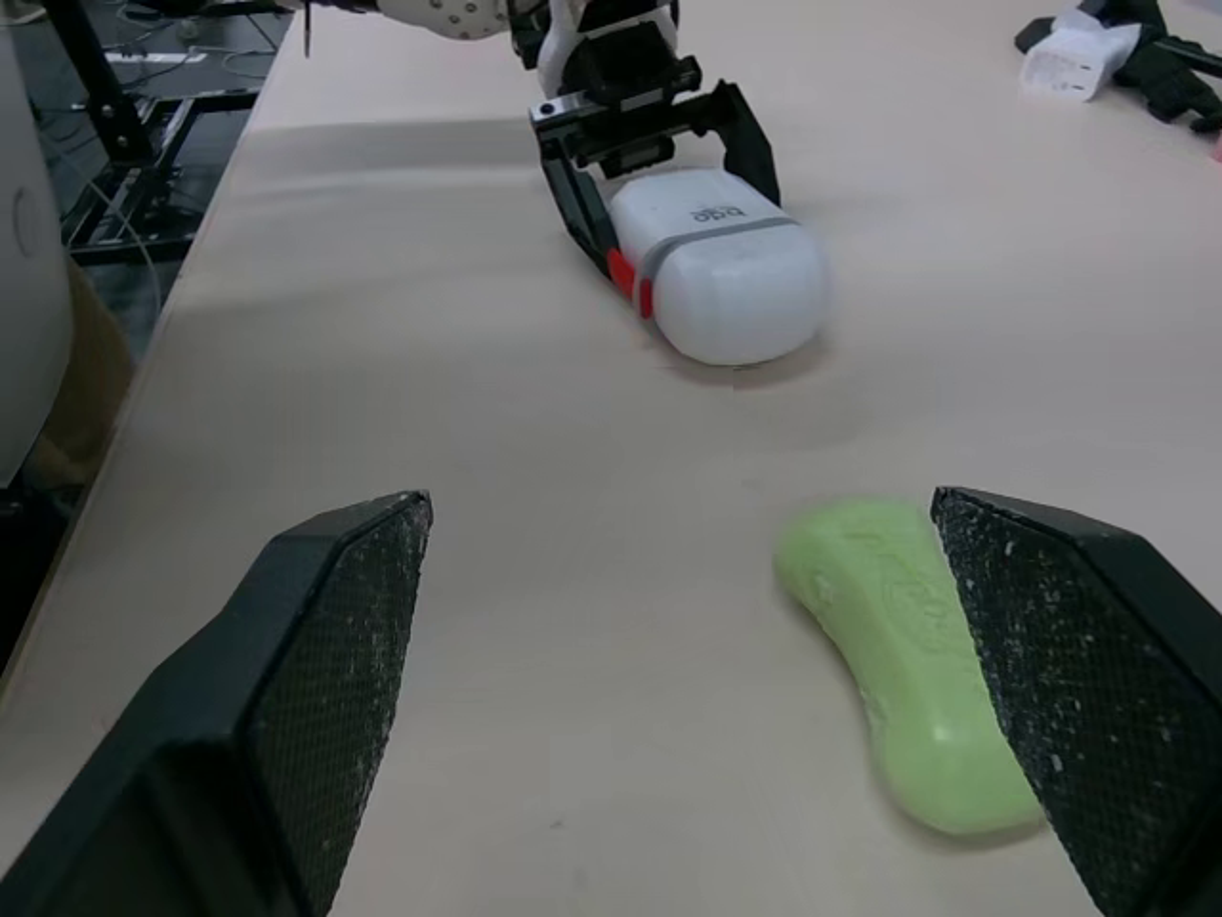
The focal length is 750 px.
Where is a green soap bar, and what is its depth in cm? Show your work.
Pixel: (860, 562)
Edges: (838, 505), (966, 834)
Size in pixels = √((966 - 838)² + (834 - 505)²) = 353 px
Actual size ≈ 8.2 cm
Distance = focal length × actual size / size in pixels = 750 × 8.2 / 353 = 17.4 cm
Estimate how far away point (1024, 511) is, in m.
0.086
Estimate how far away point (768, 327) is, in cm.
26.1
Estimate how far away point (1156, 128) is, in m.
0.449
